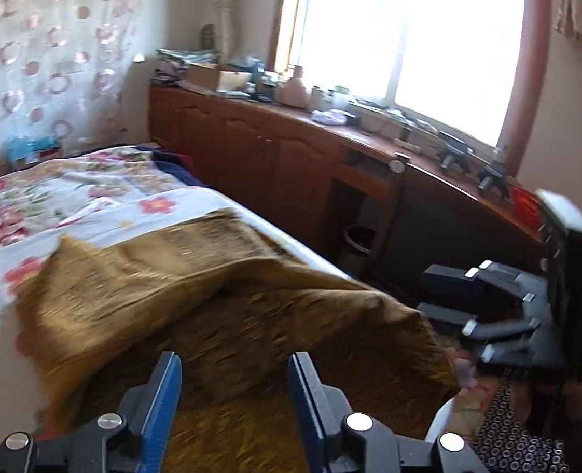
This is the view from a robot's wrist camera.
Range to the spot at (328, 103)?
1.65 m.
What's the distance from my viewpoint to the spot at (243, 16)?
1.85 m.
Compute the depth of the spot at (354, 59) in camera coordinates.
1.69 m.
